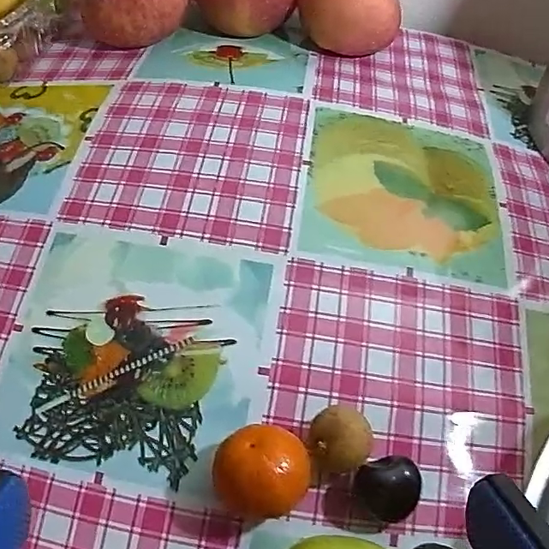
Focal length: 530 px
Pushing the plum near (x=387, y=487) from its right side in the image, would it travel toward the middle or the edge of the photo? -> the middle
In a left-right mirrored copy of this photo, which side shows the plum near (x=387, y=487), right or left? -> left
